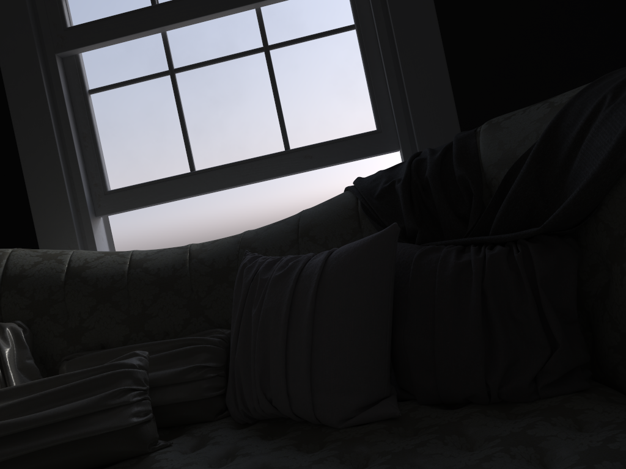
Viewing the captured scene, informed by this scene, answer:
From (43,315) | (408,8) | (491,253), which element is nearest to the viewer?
(491,253)

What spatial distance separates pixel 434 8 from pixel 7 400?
6.53 ft

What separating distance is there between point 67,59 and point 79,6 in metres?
0.23

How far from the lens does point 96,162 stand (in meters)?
2.39

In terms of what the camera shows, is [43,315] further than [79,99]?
No

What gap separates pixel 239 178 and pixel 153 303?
0.80 meters

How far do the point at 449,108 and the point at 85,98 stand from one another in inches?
61.6

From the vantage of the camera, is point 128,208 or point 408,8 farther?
point 128,208

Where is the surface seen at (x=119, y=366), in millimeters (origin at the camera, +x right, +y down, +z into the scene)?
(-501, 315, 1403)

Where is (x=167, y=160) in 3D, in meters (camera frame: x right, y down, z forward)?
(-0.64, -0.37, 2.39)

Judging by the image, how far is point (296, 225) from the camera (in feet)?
5.80

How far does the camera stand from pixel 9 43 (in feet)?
7.64

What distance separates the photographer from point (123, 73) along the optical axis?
240 centimetres

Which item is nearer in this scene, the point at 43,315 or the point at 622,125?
the point at 622,125

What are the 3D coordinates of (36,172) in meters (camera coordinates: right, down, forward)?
(-1.19, -0.31, 2.33)

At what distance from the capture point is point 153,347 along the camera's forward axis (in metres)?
1.60

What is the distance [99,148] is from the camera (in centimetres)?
240

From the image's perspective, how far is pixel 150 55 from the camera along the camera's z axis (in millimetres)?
2384

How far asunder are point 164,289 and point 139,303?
0.30 ft

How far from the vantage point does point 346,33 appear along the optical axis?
90.6 inches

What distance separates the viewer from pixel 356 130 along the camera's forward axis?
7.57 feet

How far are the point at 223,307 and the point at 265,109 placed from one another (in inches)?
40.2

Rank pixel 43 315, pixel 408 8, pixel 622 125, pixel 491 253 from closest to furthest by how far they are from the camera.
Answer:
pixel 622 125 → pixel 491 253 → pixel 43 315 → pixel 408 8
